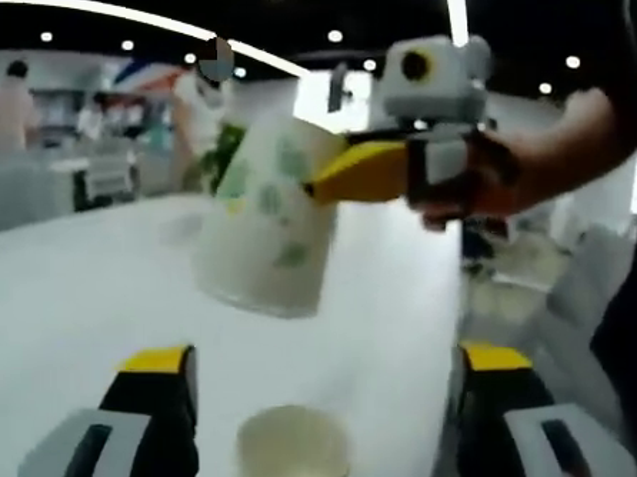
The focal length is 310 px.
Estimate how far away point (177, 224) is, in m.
0.886
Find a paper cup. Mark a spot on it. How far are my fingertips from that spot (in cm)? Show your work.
Where the fingertips would meet: pixel (311, 336), depth ≈ 12.4 cm
Paper cup: pixel (264, 237), depth ≈ 12.4 cm
Ahead = object depth − fingertip depth = 12.4 − 12.4 = 0.0 cm
Right of the fingertips ≈ -1.9 cm
Down from the fingertips ≈ -4.3 cm
Straight-line distance = √(ahead² + right² + down²) = √(0.0² + (-1.9)² + (-4.3)²) = 4.7 cm
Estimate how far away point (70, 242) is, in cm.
62.9
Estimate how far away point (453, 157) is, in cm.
15.8
